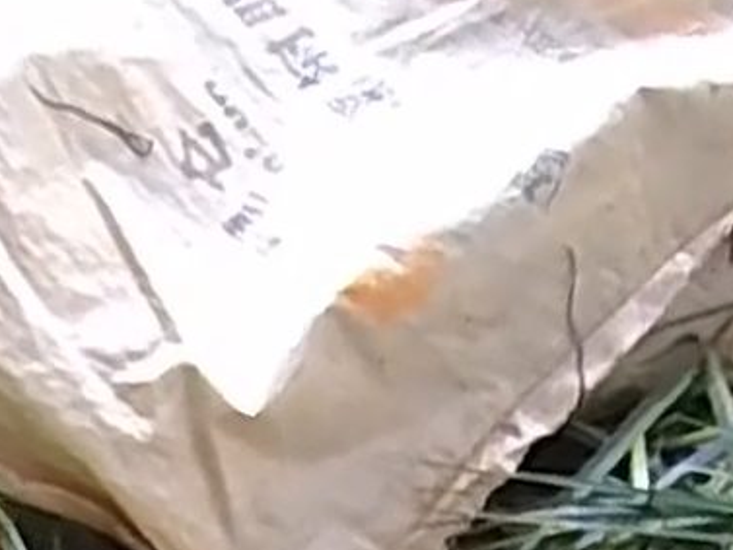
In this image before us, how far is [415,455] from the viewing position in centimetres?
80.6

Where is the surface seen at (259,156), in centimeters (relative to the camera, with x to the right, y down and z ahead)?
(-6.2, -7.0, 85.7)

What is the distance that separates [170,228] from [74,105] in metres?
0.081

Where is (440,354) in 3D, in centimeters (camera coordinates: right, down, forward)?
(4.2, 4.5, 82.1)

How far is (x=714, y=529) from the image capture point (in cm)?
77.1

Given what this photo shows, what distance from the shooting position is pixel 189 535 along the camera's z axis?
0.724 meters

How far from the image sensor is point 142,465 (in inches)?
27.87

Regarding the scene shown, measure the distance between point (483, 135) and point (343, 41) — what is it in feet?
0.379

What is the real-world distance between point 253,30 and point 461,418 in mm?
280

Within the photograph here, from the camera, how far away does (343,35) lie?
0.955 meters

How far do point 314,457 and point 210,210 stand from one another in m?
0.150

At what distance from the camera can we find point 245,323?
2.579ft

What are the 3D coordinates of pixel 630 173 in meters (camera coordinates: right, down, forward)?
(0.185, -0.071, 1.003)

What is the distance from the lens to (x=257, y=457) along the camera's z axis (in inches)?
29.52

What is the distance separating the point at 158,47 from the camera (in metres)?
0.835

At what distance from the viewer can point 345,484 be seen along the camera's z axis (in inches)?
30.64

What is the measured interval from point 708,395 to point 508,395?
0.447 feet
